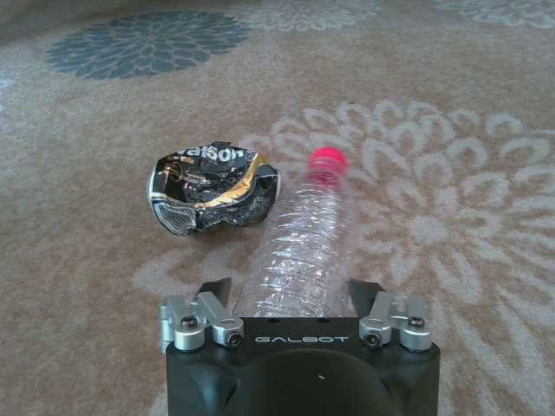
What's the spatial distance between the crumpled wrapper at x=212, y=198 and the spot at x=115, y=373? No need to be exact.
0.13 m.
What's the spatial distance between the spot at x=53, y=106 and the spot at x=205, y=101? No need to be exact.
0.22 m.
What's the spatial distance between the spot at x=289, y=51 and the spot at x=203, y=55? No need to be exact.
0.15 m.
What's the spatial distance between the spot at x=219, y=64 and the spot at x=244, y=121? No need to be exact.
0.19 m.
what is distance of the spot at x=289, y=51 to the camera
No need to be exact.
0.57 m.
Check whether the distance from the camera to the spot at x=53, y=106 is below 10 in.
Nope.
